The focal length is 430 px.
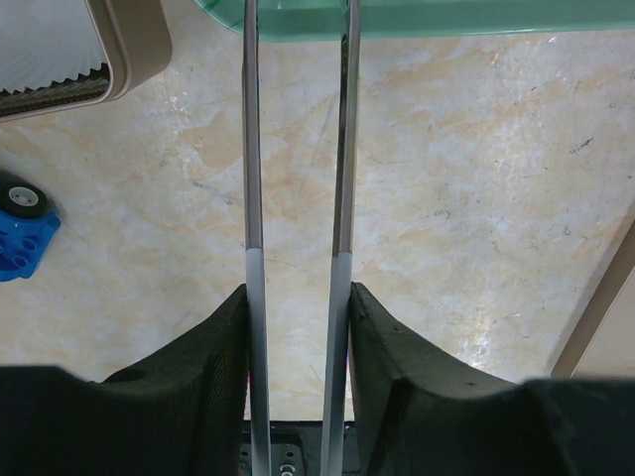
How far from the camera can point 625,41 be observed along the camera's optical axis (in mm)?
196

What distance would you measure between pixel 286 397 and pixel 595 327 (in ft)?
0.736

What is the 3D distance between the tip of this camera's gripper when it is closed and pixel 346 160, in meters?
0.048

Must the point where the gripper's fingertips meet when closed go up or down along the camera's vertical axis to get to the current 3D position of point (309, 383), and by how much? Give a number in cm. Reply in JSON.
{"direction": "down", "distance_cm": 9.3}

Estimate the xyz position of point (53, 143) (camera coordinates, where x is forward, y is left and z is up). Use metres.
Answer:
(0.232, 0.148, 0.053)

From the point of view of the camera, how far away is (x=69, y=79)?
0.181m

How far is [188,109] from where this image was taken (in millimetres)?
220

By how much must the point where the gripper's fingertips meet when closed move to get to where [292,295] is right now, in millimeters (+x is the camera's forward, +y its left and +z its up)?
(134, 11, -18)

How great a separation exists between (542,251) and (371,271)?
101mm

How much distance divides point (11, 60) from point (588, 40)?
0.265 metres

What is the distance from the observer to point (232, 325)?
10.3 centimetres

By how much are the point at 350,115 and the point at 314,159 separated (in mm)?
102

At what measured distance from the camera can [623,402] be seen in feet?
0.108

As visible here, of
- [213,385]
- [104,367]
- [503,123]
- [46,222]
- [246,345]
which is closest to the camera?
[213,385]

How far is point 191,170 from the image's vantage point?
0.780 ft

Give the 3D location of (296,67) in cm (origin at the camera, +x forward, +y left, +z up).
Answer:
(20.7, 1.1, 8.2)

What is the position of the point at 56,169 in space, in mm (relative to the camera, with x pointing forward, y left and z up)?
(240, 151, 40)

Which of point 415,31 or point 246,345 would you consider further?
point 415,31

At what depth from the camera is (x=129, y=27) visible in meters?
0.163

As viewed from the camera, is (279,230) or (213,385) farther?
(279,230)

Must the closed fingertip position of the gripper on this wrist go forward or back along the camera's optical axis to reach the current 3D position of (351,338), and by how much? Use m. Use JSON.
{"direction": "back", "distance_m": 0.023}

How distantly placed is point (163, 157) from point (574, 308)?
0.271 metres

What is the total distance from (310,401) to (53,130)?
0.261 meters

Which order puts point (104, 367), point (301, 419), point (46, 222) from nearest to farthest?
point (46, 222) → point (104, 367) → point (301, 419)

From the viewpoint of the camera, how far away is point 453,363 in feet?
0.270

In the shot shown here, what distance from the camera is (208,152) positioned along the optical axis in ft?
0.761
